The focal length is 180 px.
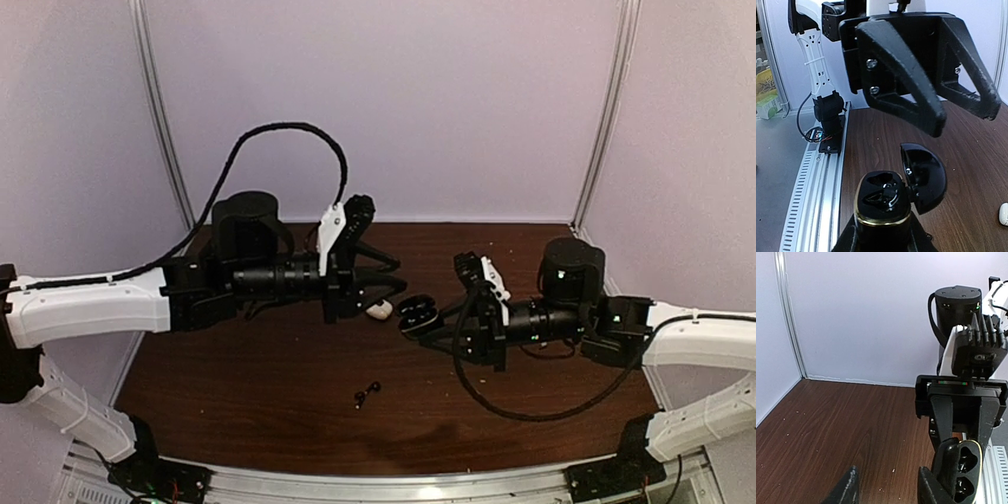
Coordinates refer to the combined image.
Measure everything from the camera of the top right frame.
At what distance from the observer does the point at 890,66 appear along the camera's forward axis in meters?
0.092

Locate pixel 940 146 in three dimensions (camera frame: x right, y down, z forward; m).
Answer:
(0.172, 0.061, 0.503)

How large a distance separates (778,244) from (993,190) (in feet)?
1.665

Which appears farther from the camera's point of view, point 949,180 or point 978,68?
point 949,180

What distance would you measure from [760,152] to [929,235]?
581mm

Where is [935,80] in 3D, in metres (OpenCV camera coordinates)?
(0.045, -0.038, 0.144)

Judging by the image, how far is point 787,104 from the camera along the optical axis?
721 mm

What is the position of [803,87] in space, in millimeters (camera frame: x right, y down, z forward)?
(-334, -167, 697)

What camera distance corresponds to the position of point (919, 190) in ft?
0.241

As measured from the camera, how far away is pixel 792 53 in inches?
23.97

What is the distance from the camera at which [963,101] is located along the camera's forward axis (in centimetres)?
11.1

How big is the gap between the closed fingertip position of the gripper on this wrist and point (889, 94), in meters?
0.083

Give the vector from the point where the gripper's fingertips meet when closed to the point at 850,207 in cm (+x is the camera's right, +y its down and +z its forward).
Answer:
(-7.0, 12.7, 27.0)

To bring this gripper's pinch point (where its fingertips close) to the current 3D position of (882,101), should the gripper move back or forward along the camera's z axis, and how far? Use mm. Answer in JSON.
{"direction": "forward", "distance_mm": 28}

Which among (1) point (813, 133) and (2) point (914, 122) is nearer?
(2) point (914, 122)

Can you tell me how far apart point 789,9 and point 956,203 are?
1.982ft

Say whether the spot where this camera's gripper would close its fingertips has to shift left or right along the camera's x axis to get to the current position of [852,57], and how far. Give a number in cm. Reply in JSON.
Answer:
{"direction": "left", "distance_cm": 2.3}

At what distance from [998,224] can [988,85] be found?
14.35 inches

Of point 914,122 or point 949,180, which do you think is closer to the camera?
point 914,122

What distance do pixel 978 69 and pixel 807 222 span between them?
0.405 metres

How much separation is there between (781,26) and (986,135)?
84.9 centimetres

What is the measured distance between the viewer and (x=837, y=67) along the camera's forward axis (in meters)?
0.655

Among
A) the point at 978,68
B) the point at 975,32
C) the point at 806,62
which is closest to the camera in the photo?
the point at 978,68

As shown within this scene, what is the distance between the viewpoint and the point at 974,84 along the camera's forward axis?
0.092 m

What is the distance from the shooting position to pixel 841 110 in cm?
52.8

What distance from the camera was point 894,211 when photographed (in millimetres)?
64

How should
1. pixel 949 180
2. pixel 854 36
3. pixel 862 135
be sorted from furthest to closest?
pixel 862 135
pixel 949 180
pixel 854 36
